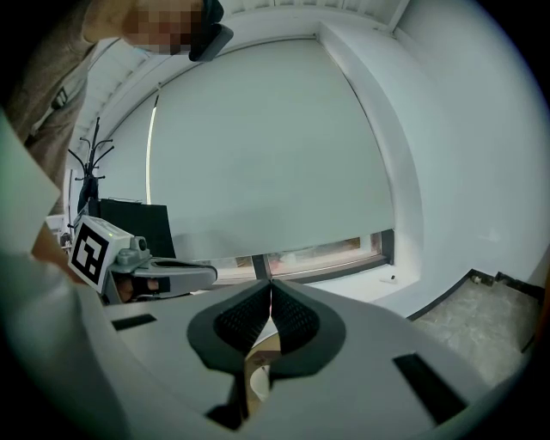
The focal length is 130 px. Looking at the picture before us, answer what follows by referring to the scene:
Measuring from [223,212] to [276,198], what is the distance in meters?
0.322

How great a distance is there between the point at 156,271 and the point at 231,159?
0.756m

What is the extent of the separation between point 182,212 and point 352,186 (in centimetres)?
108.2

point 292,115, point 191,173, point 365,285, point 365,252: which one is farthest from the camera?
point 365,252

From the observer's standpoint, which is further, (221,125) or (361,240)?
(361,240)

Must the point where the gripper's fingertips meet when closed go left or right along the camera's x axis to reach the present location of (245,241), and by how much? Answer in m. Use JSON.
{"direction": "left", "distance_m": 0.158}

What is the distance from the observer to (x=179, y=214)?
0.784 metres

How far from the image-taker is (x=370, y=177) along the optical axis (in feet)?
2.108

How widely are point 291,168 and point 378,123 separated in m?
0.649

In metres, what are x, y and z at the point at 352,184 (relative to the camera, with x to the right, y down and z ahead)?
(0.446, -0.193, 0.657)

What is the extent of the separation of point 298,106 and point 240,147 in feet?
1.510

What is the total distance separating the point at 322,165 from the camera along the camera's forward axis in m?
0.671

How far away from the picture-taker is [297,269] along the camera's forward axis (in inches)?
36.81

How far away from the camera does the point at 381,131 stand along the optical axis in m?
0.576

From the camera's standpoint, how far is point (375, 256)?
80.0 centimetres

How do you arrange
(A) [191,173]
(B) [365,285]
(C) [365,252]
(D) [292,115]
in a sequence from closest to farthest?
(B) [365,285], (D) [292,115], (A) [191,173], (C) [365,252]

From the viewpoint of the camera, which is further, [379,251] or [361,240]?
[361,240]

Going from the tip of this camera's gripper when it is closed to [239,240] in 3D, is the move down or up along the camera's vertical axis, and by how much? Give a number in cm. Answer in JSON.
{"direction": "down", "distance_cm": 7.4}

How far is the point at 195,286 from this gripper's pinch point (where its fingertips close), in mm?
89

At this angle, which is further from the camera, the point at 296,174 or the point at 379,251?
the point at 379,251

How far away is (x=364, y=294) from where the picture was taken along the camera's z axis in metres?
0.549

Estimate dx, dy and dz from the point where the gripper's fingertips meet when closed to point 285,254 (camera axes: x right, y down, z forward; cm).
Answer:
(9.9, 22.8, 87.4)

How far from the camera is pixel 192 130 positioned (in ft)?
2.459

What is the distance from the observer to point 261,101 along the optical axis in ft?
2.257

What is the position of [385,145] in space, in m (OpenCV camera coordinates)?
(0.681, -0.445, 0.587)

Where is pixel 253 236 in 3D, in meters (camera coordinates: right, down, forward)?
(-0.118, 0.104, 0.730)

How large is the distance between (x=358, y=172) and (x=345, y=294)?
0.692m
